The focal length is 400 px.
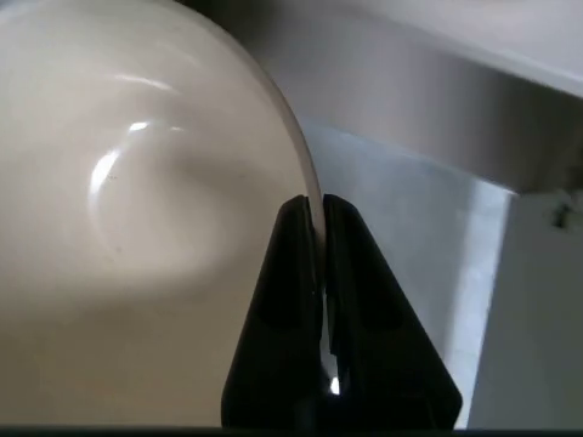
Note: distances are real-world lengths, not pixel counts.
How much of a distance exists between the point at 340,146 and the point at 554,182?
0.268 meters

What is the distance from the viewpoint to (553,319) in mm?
396

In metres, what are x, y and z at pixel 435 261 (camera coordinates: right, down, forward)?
(0.215, 0.064, 0.598)

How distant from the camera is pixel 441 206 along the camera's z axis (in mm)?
583

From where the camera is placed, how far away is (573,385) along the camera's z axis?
13.78 inches

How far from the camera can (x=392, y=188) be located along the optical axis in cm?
58.3

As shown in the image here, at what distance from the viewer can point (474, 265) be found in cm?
59.7

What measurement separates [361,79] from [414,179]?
0.190 metres

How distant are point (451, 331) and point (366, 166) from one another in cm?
29.2

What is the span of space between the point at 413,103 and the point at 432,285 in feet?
0.960

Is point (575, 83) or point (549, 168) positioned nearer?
point (575, 83)

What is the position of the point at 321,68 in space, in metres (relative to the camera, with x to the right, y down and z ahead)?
(0.034, -0.175, 0.464)

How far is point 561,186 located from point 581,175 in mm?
29

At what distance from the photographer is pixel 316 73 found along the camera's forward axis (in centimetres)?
46.4

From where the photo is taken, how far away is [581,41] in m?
0.189

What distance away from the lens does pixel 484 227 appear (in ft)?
1.919

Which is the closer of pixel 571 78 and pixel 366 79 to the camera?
pixel 571 78

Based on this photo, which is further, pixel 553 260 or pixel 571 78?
pixel 553 260

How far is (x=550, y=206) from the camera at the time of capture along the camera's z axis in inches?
17.30

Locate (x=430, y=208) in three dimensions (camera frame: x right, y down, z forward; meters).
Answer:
(0.203, -0.015, 0.584)

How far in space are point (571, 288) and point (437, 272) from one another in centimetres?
22.7
